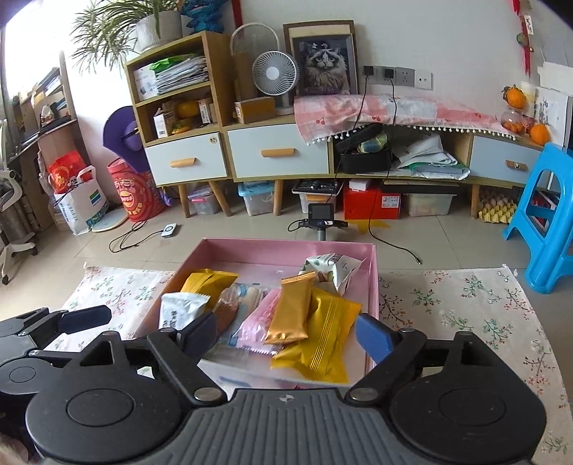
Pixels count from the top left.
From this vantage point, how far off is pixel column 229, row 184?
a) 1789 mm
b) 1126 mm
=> b
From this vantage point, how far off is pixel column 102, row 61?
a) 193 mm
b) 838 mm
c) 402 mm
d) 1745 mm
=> b
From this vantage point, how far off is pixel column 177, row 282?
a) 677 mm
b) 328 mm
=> b
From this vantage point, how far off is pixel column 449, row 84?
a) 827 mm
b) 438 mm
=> a
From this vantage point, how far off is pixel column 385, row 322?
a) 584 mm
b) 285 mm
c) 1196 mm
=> b
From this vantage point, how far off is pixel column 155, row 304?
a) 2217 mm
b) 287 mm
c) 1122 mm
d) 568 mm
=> b
